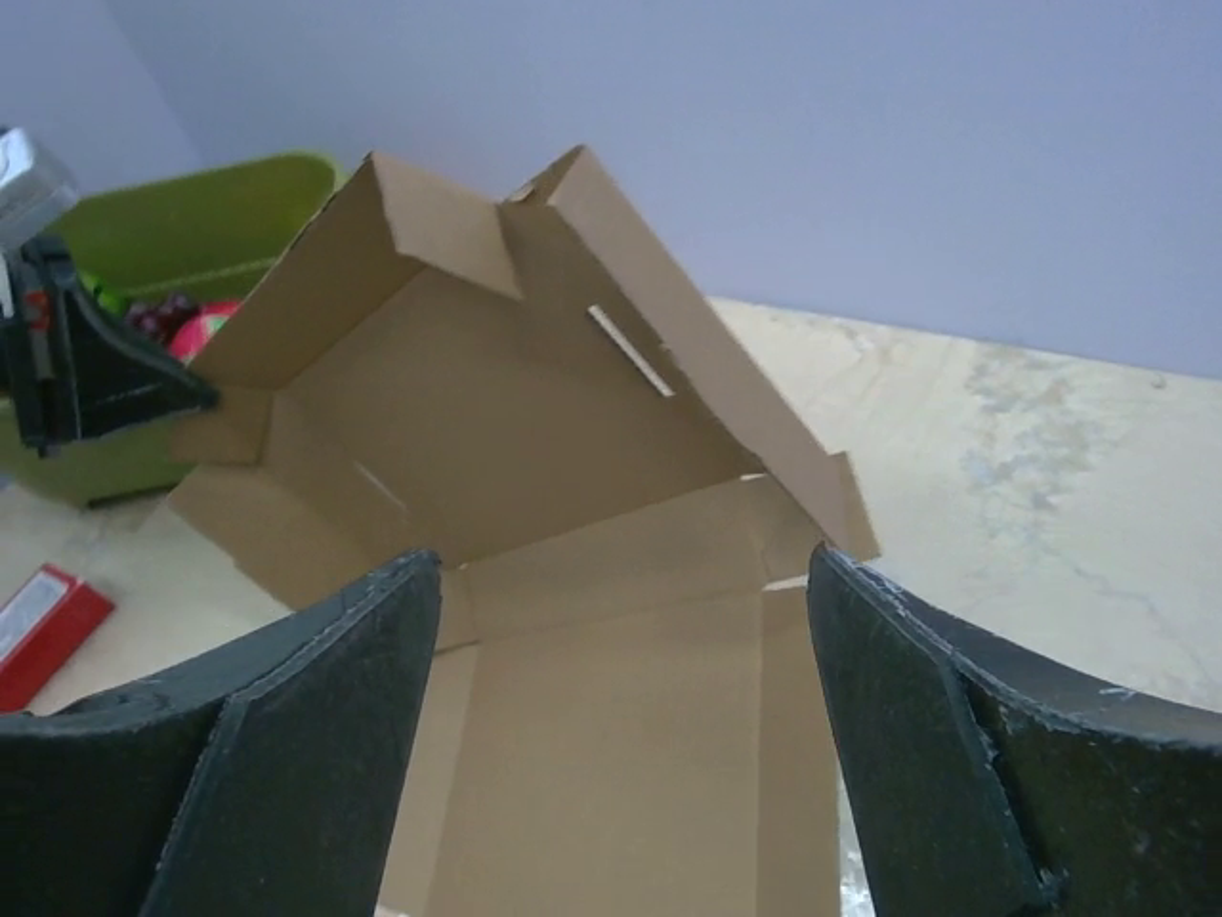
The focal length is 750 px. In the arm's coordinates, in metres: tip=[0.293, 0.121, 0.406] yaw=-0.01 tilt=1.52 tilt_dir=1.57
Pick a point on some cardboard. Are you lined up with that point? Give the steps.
Cardboard: pixel (482, 381)
Spot straight below the gripper: (705, 878)
Error right in the image ~ -0.097 m
Error up in the image ~ 0.203 m
Image right, in the arm's axes = (cos(yaw), sin(yaw)) = (cos(-0.01), sin(-0.01)) = (1.000, -0.010)
Image up, in the arm's axes = (-sin(yaw), cos(yaw)) = (0.010, 1.000)
Move = error right * image right + error up * image up = -0.097 * (1.000, -0.010) + 0.203 * (0.010, 1.000) = (-0.095, 0.204) m
New position = tip + move = (0.293, 0.121) + (-0.095, 0.204) = (0.198, 0.325) m
Distance to move = sqrt((-0.095)**2 + 0.204**2) = 0.225 m
Lined up (within 0.02 m)? 0.225 >= 0.02, so no
